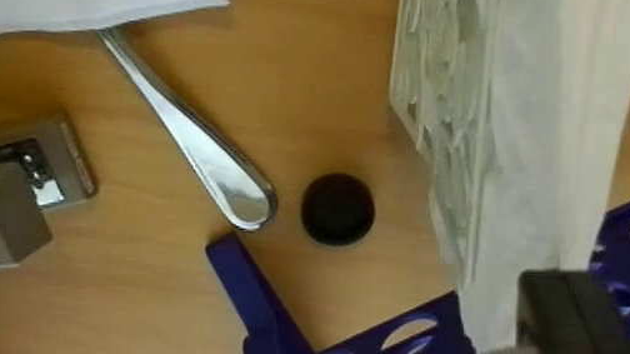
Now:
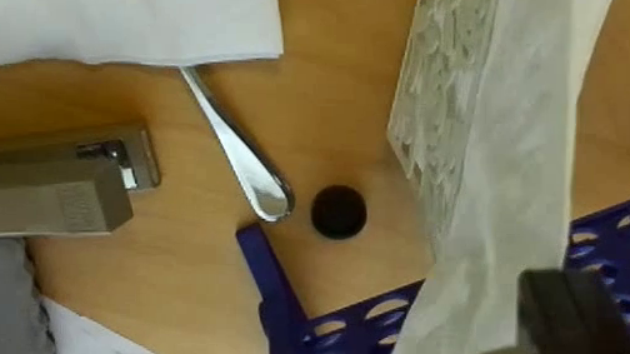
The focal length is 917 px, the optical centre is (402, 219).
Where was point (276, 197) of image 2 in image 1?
[253, 196]
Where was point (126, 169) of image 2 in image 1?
[46, 176]
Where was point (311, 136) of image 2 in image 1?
[290, 111]
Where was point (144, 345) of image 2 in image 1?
out of view
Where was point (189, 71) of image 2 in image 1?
[111, 36]
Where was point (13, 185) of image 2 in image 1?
out of view
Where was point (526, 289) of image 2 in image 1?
on the gripper
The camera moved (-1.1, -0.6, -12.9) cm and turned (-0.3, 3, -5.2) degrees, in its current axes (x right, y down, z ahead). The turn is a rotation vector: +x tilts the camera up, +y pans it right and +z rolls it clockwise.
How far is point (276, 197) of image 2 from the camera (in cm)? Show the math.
In image 1: (253, 196)
Lens distortion: small
Corrected for the turn = (253, 196) rotated by (0.3, -3, 5.2) degrees = (206, 175)
Shift in x = 206 - 276 = -70 px
Pixels from centre = 206 - 402 = -196 px
Depth = (focal length · move right - pixels from centre · move ahead) / shift = (917 · (-1.1) - (-196) · (-12.9)) / (-70) = (-1008.7 - 2528.4) / (-70) = -3537.1 / (-70) = 50.5 cm
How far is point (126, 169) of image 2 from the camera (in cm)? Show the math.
In image 1: (46, 176)
Lens distortion: small
Corrected for the turn = (46, 176) rotated by (0.3, -3, 5.2) degrees = (-5, 135)
Shift in x = -5 - 126 = -131 px
Pixels from centre = -5 - 402 = -407 px
Depth = (focal length · move right - pixels from centre · move ahead) / shift = (917 · (-1.1) - (-407) · (-12.9)) / (-131) = (-1008.7 - 5250.3) / (-131) = -6259 / (-131) = 47.8 cm
